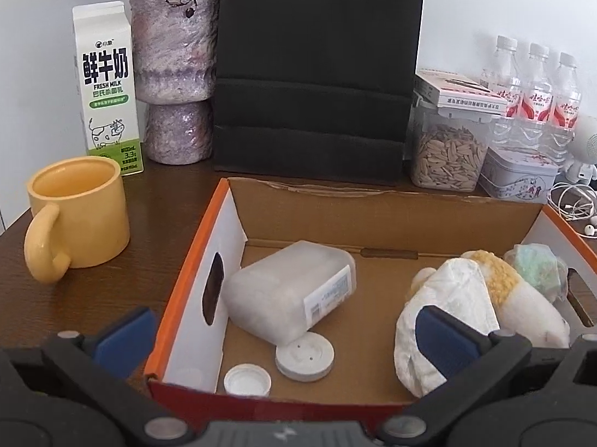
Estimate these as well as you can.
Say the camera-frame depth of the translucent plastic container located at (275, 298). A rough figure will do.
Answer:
27 cm
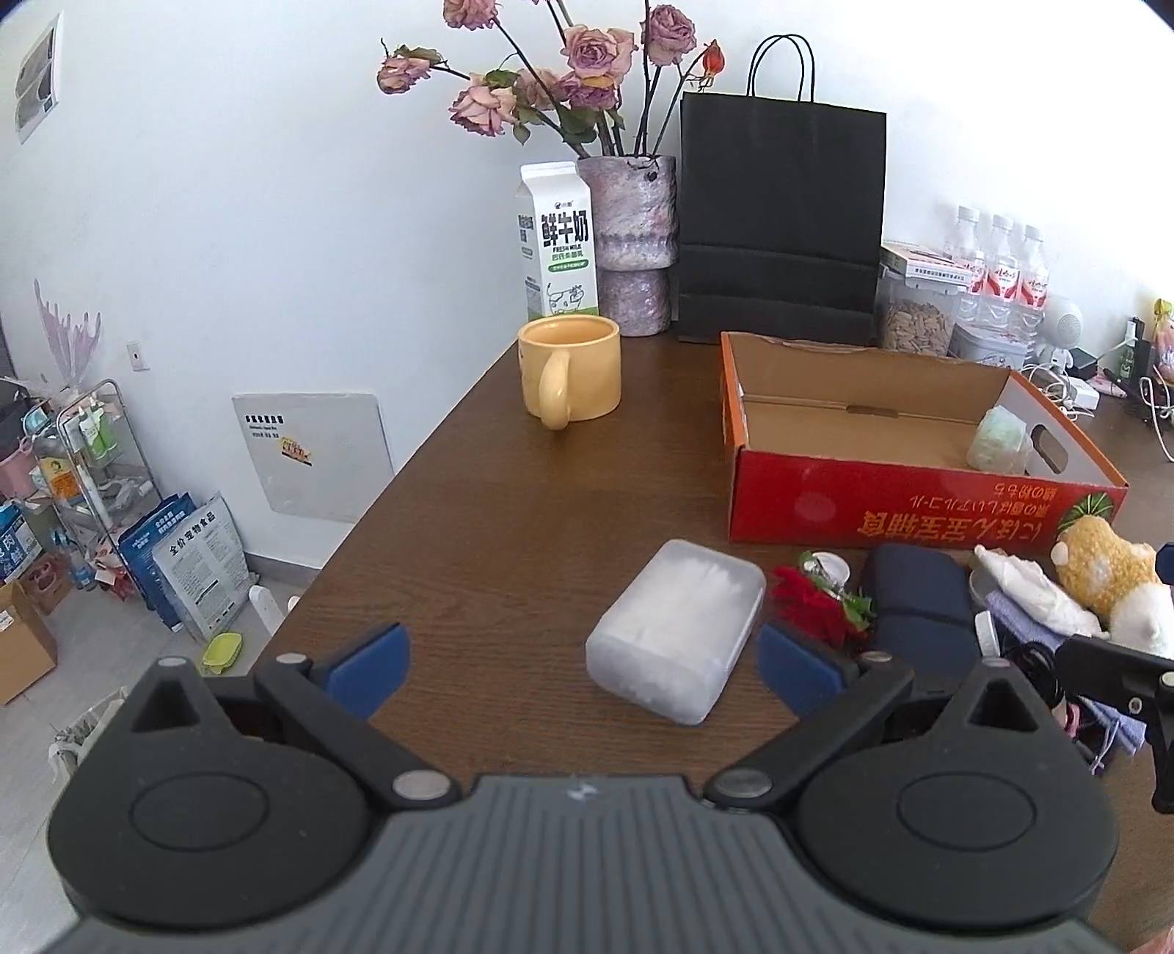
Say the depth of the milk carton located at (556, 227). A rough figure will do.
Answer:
59 cm
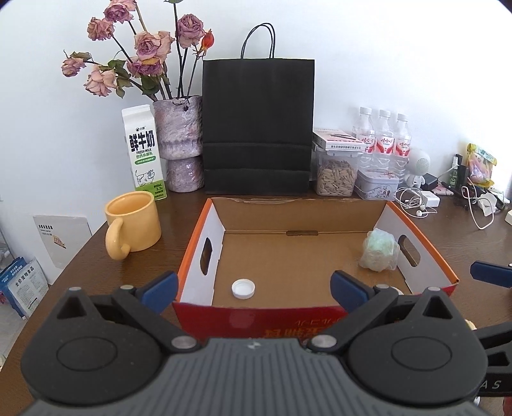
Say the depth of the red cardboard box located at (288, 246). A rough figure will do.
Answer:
40 cm
